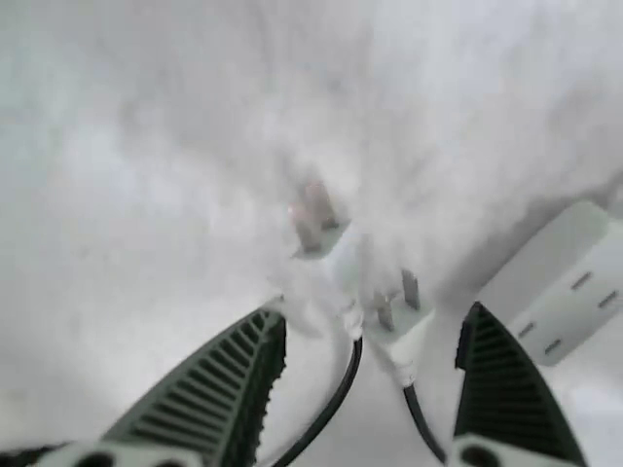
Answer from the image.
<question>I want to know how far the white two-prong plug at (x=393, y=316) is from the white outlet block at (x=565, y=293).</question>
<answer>58 mm</answer>
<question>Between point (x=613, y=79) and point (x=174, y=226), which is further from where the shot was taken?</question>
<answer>point (x=174, y=226)</answer>
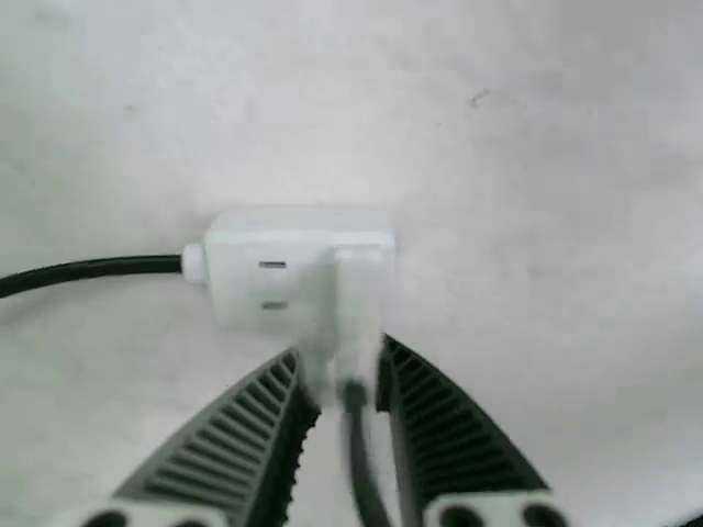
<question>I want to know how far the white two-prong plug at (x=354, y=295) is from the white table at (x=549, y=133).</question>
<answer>59 mm</answer>
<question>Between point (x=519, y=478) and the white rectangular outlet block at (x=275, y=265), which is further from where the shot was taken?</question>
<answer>the white rectangular outlet block at (x=275, y=265)</answer>
